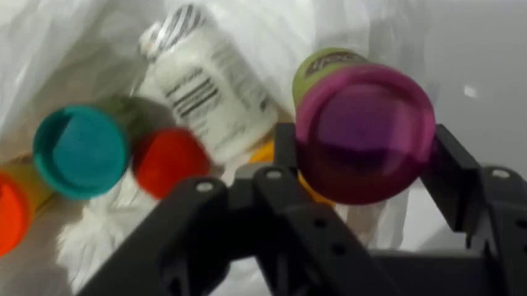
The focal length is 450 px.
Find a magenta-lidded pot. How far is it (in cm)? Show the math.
Position in the image: (366, 137)
Opposite edges: (295, 130), (435, 122)
Size in pixels = sqrt((435 - 295)**2 + (130 - 122)**2) = 140 px
Physical size ~ 4.8 cm
Distance = focal length * physical size / size in pixels = 450 * 4.8 / 140 = 15.4 cm
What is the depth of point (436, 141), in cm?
15.3
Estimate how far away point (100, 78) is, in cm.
28.1
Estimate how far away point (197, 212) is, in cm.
10.7
